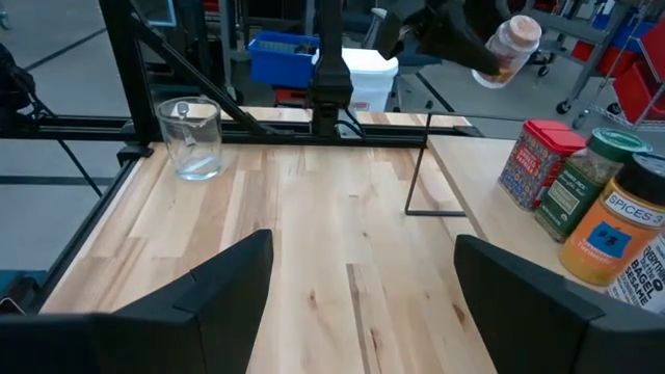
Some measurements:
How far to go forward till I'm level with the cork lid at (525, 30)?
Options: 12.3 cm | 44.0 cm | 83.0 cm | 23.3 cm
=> 23.3 cm
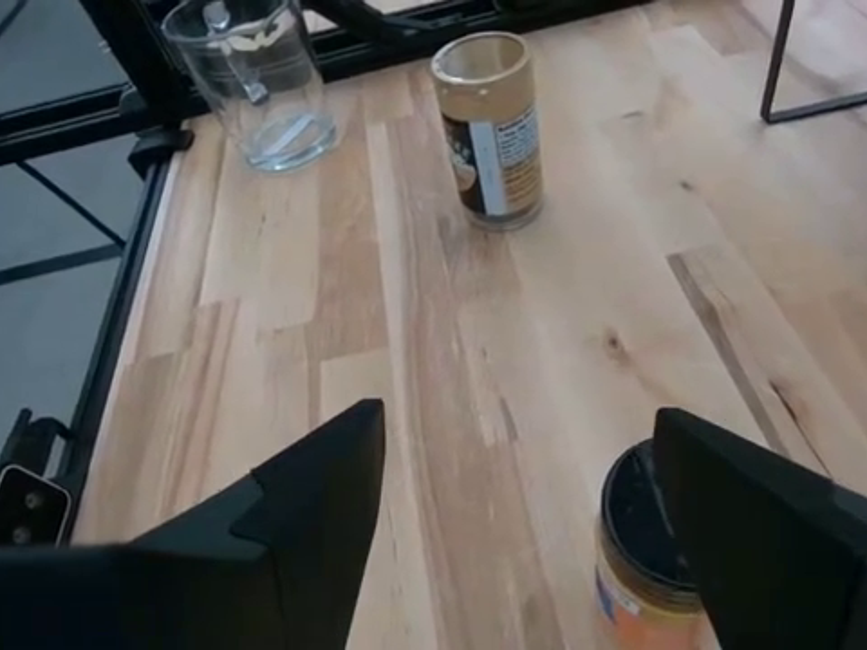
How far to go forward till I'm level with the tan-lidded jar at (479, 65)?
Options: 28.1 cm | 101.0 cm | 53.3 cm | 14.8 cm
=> 28.1 cm
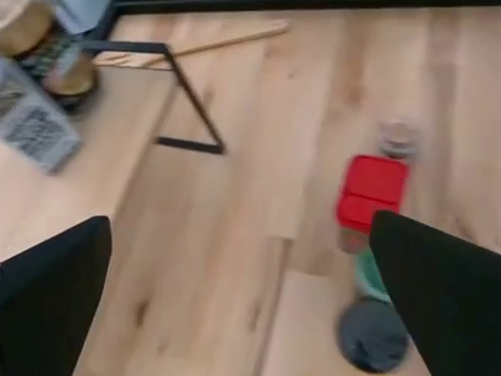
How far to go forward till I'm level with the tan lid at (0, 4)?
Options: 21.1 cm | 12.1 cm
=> 21.1 cm
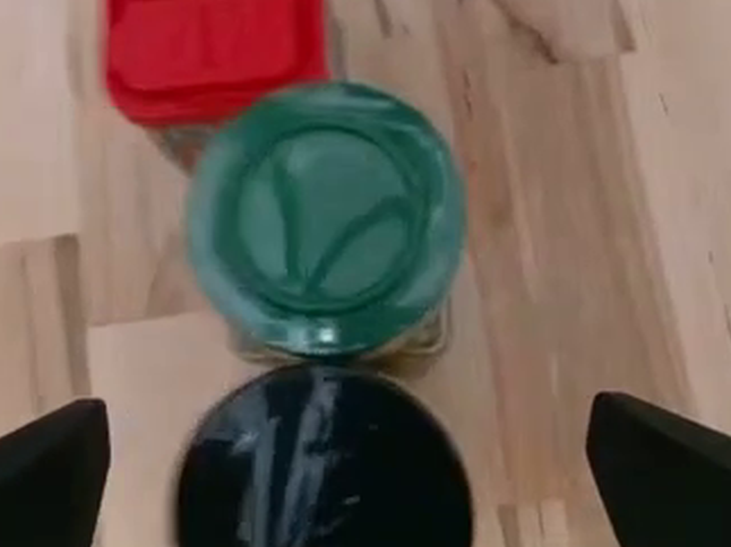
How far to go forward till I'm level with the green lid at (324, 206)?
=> 1.7 cm.
